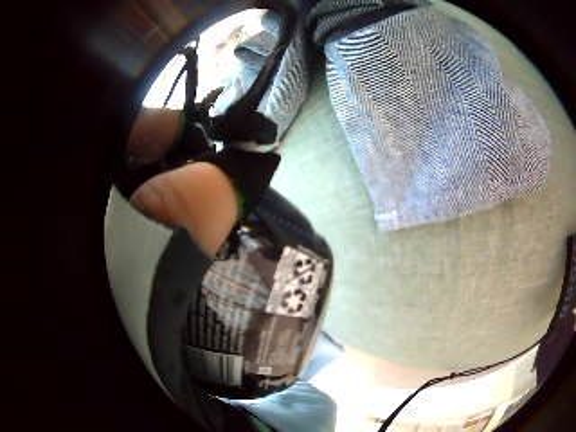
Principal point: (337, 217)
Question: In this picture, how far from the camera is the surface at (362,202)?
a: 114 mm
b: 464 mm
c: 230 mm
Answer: a

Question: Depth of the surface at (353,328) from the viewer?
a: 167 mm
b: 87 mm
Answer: a

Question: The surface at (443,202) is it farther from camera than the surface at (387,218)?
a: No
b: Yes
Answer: a

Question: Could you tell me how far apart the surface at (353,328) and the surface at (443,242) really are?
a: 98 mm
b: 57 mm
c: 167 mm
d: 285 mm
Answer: c

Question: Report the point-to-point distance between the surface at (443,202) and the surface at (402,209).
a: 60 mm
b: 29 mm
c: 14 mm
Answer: b

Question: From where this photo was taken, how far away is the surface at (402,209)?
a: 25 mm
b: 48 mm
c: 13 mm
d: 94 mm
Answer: d

